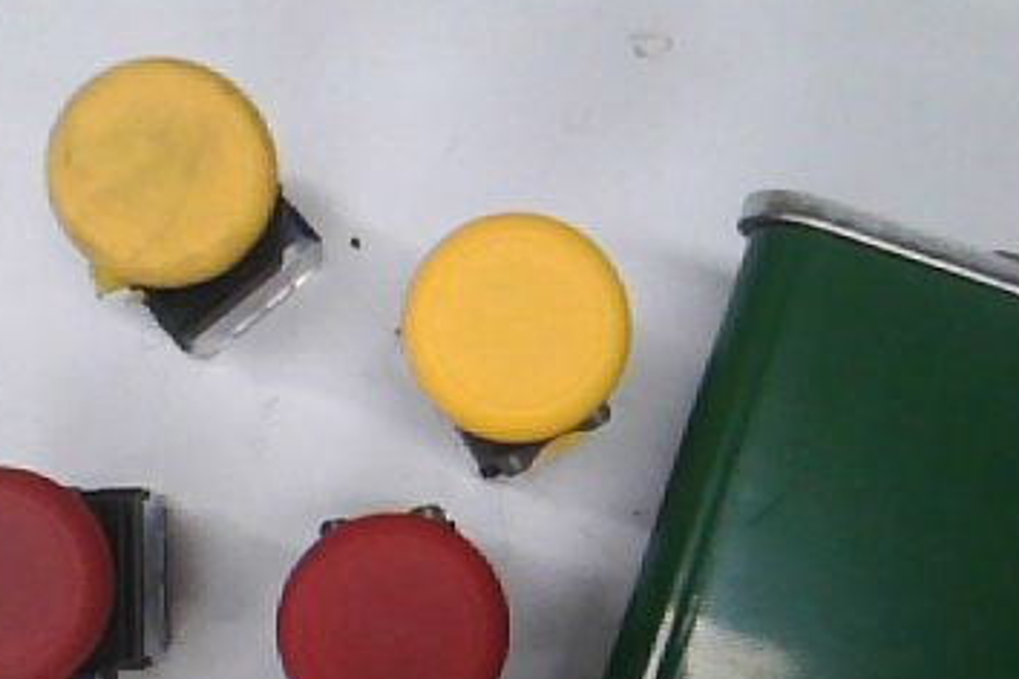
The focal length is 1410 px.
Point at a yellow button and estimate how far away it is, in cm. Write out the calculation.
Pixel: (159, 151)
Opposite edges: (50, 177), (278, 167)
Apparent size = √((278 − 50)² + (177 − 167)²) = 228 px
Actual size ≈ 3.7 cm
Distance = focal length × actual size ÷ apparent size = 1410 × 3.7 ÷ 228 = 22.9 cm
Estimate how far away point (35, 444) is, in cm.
30.6
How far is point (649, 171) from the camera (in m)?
0.311
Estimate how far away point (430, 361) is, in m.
0.234
